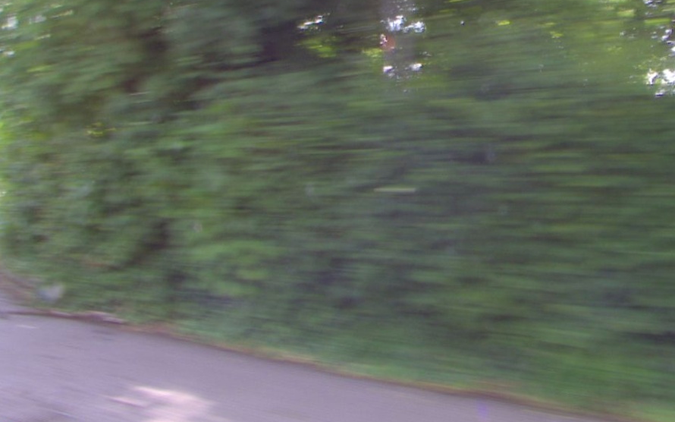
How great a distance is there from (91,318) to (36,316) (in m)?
0.69

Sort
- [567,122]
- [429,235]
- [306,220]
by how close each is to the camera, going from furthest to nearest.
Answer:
[306,220] → [429,235] → [567,122]

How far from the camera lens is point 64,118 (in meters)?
8.61

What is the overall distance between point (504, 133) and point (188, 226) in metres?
3.35

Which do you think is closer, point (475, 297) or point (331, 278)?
point (475, 297)

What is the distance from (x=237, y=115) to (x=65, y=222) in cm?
294

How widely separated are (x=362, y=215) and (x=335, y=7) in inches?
129

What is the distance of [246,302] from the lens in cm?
659

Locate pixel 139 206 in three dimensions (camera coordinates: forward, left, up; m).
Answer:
(7.56, 1.91, 0.04)

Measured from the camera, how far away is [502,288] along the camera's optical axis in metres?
4.90

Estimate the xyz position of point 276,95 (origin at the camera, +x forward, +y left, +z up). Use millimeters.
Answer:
(6744, 534, 1000)

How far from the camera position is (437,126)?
489cm

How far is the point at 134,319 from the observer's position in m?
7.52

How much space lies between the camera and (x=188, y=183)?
6781 mm

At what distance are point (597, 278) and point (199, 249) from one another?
3.72m

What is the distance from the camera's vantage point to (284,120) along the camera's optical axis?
21.0ft

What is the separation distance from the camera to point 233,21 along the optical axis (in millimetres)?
7228

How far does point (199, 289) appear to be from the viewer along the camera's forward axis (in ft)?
23.1

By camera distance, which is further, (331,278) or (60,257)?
(60,257)

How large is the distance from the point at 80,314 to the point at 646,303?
5668 mm

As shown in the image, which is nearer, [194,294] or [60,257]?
[194,294]

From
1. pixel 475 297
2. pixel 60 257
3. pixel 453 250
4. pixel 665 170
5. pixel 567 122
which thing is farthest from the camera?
pixel 60 257

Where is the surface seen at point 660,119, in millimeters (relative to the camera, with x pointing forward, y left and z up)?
(4310, -1958, 530)
